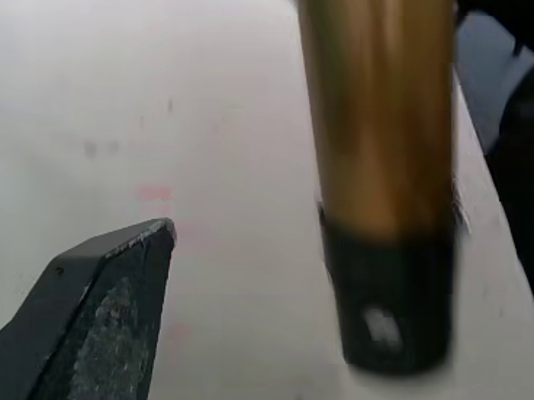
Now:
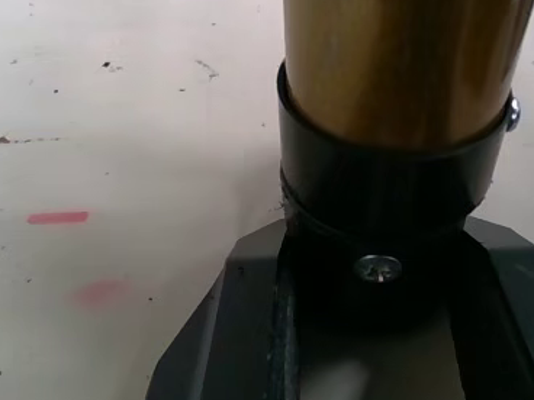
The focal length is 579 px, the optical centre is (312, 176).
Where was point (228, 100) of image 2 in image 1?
[233, 151]
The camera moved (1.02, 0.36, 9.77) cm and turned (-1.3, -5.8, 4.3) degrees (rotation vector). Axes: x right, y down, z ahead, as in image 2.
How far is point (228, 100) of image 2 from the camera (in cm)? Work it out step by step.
Match in image 1: (233, 151)
Lens distortion: small
Corrected for the turn = (233, 151) rotated by (1.3, 5.8, -4.3) degrees = (290, 142)
Parallax in x = 290 - 228 = 62 px
Pixels from centre = 290 - 312 = -22 px
Depth = (focal length × move right - pixels from centre × move ahead) / parallax = (579 × 1.02 - (-22) × 9.77) / 62 = (590.58 - (-214.94)) / 62 = 805.52 / 62 = 13.0 cm
